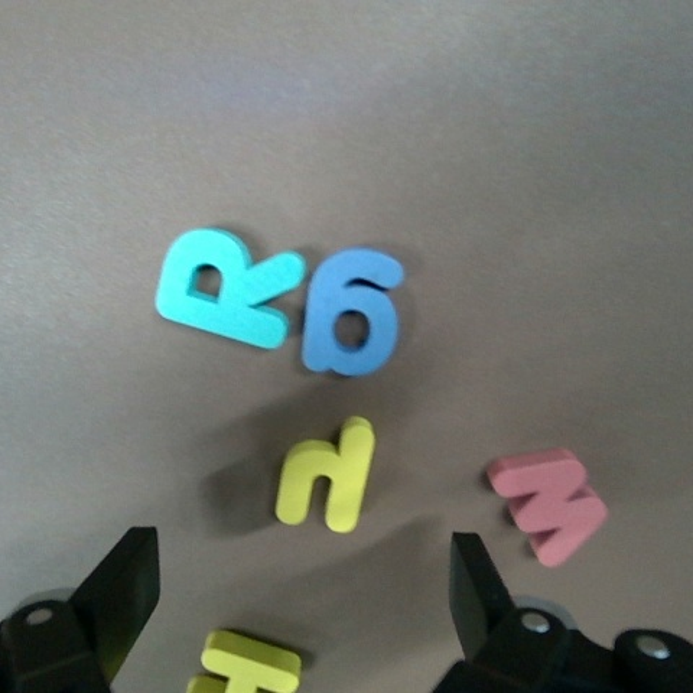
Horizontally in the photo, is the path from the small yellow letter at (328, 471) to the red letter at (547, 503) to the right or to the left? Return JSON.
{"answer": "right"}
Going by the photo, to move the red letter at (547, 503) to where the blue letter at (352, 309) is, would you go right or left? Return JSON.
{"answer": "left"}
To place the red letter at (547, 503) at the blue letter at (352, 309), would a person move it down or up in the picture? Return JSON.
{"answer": "up"}
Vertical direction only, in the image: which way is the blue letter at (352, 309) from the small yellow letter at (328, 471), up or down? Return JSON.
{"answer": "up"}
